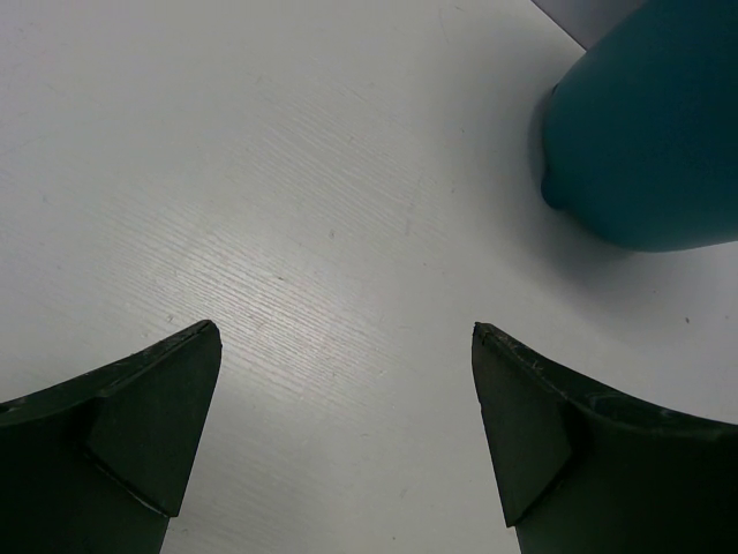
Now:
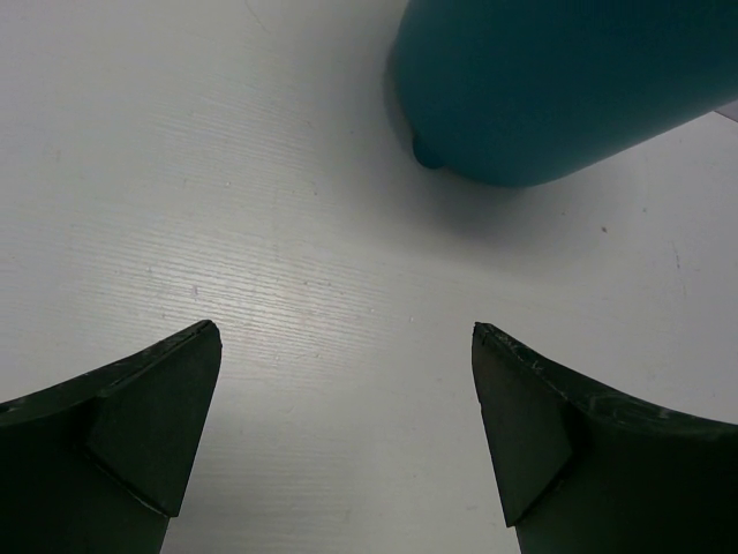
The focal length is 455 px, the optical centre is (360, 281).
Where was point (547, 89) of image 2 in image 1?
[717, 151]
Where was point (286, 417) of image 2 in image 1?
[375, 378]
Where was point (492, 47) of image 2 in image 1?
[675, 103]
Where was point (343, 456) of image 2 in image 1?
[413, 435]
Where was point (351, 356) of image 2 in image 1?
[445, 345]
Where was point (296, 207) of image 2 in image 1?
[434, 196]
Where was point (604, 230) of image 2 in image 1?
[687, 320]
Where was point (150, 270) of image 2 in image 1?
[300, 201]
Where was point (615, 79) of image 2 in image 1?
out of view
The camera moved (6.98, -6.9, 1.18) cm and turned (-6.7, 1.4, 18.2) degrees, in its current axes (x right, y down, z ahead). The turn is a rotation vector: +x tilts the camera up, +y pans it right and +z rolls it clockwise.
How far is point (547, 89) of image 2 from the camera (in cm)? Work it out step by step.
Match in image 1: (717, 151)
Lens distortion: small
Without the rotation = (717, 151) rotated by (6.7, -1.4, -18.2) degrees = (650, -15)
Parallax in y = -15 - 89 = -104 px
Pixels from centre = -15 - 281 = -296 px
Depth = (focal length * move down - pixels from centre * move ahead) / parallax = (455 * (-6.9) - (-296) * 1.18) / (-104) = (-3139.5 - (-349.28)) / (-104) = -2790.22 / (-104) = 26.8 cm
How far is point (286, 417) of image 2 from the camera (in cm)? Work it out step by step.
Match in image 1: (375, 378)
Lens distortion: small
Without the rotation = (375, 378) rotated by (6.7, -1.4, -18.2) degrees = (385, 317)
Parallax in y = 317 - 417 = -100 px
Pixels from centre = 317 - 281 = 36 px
Depth = (focal length * move down - pixels from centre * move ahead) / parallax = (455 * (-6.9) - 36 * 1.18) / (-100) = (-3139.5 - 42.48) / (-100) = -3181.98 / (-100) = 31.8 cm
